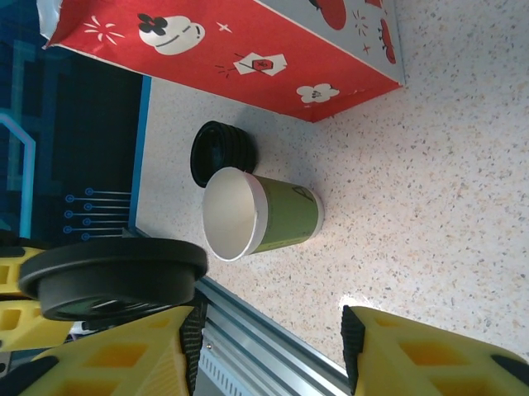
From the camera's view, the paper bag @ (248, 58) is located, with respect to the hand, on the left.
the on-screen vertical direction for getting the paper bag @ (248, 58) to the open green cup is down
